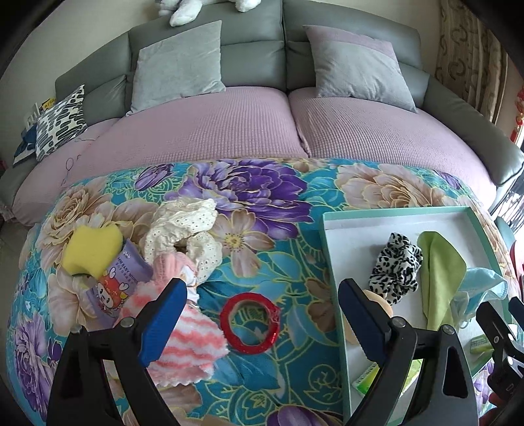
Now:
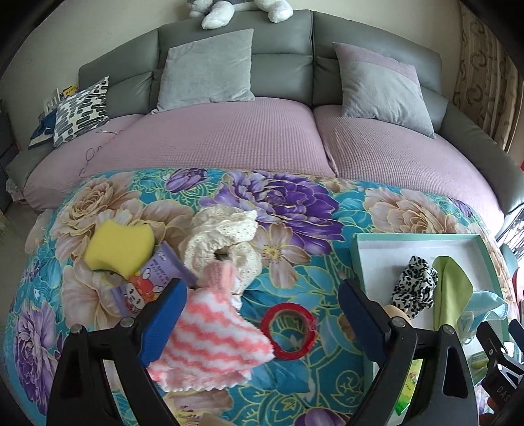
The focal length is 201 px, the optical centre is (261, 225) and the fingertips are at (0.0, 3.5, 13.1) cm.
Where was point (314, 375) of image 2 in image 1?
[283, 370]
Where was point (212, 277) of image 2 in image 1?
[158, 269]
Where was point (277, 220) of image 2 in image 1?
[239, 206]
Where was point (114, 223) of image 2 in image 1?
[87, 228]
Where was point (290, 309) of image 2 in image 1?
[250, 299]
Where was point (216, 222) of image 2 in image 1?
[172, 214]
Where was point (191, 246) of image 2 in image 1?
[149, 241]
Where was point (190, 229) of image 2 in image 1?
[150, 224]
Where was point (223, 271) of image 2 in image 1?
[166, 263]
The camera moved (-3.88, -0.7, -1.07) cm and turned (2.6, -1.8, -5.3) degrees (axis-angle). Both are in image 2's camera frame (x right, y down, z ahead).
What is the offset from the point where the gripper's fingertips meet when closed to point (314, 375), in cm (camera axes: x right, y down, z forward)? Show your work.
Same point in image 1: (283, 370)
Lens distortion: too large to triangulate
Depth: about 14.7 cm
Right of the camera: about 5.0 cm
Down from the camera: about 14.2 cm
From the fingertips = (right, down, depth) - fingertips = (5.0, 14.2, 14.7) - (0.0, 3.5, 13.1) = (5.0, 10.7, 1.6) cm
Would closing now pinch that exact spot? no
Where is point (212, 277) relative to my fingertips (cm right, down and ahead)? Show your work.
Same point in image 1: (158, 269)
Lens distortion: too large to triangulate
Depth: about 14.3 cm
Right of the camera: about -3.6 cm
Down from the camera: about 3.8 cm
From the fingertips = (right, down, depth) - fingertips = (-3.6, 3.8, 14.3) - (0.0, 3.5, 13.1) = (-3.6, 0.3, 1.2) cm
Would closing now pinch that exact spot? maybe
